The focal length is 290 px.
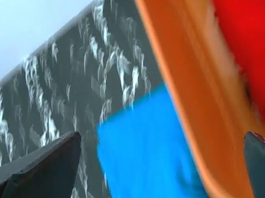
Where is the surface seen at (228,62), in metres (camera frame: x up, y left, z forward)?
(0.045, -0.119, 0.344)

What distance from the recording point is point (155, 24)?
0.282 meters

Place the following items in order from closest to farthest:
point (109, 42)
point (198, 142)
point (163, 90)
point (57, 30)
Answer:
1. point (198, 142)
2. point (163, 90)
3. point (109, 42)
4. point (57, 30)

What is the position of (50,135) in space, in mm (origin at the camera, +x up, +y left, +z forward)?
(-74, 163, 596)

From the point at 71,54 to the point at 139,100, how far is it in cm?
21.2

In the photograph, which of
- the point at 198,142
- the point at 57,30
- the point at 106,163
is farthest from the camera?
the point at 57,30

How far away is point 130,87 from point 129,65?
3.9 centimetres

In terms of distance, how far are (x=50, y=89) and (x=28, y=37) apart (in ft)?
0.381

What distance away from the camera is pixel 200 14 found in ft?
1.209

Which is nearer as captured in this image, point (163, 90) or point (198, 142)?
point (198, 142)

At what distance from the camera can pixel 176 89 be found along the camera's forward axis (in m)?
0.255

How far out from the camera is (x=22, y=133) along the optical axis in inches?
25.56

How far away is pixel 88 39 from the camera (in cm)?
56.6

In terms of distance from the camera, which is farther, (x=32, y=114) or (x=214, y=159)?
(x=32, y=114)

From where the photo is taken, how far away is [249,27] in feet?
1.054

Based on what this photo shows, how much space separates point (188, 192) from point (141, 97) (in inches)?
6.44

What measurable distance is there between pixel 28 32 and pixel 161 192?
1.382 feet

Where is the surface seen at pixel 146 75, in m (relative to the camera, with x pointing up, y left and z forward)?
(0.039, -0.024, 0.478)

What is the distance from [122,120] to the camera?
470 mm

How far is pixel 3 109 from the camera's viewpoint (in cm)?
69.9

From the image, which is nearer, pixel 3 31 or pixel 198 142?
pixel 198 142

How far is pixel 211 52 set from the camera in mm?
353

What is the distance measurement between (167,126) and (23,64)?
420mm
